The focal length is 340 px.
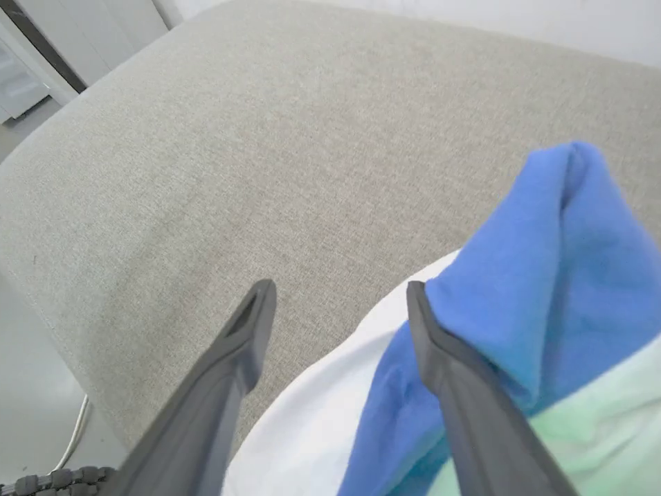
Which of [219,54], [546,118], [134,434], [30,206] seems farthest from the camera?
[219,54]

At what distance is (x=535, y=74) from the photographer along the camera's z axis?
0.957 ft

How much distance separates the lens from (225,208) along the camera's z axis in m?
0.272

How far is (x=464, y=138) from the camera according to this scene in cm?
26.5

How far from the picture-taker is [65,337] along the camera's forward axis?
0.824 feet

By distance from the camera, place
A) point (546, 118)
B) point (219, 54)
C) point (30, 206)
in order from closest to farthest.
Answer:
point (546, 118)
point (30, 206)
point (219, 54)

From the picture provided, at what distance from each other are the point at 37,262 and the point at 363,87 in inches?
12.82

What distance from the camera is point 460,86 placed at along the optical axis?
0.300 meters

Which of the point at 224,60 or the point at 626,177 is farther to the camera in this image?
the point at 224,60

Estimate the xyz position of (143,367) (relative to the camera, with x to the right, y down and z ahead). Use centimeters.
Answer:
(-11.9, 7.6, 22.0)

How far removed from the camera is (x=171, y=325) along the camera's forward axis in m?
0.230

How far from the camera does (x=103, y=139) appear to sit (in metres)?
0.351

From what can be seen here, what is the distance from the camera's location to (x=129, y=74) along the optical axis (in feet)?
1.372

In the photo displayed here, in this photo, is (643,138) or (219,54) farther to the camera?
(219,54)

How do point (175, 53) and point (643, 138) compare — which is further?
point (175, 53)

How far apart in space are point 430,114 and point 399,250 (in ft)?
0.452

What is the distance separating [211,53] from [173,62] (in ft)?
0.157

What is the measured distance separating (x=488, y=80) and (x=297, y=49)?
0.213 metres

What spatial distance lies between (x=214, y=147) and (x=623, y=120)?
0.333m

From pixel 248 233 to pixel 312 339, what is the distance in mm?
96

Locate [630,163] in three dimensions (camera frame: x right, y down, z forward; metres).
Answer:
(0.206, -0.058, 0.222)

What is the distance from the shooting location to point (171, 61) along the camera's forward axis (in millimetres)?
416

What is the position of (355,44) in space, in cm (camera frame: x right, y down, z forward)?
(2.7, -22.5, 37.4)
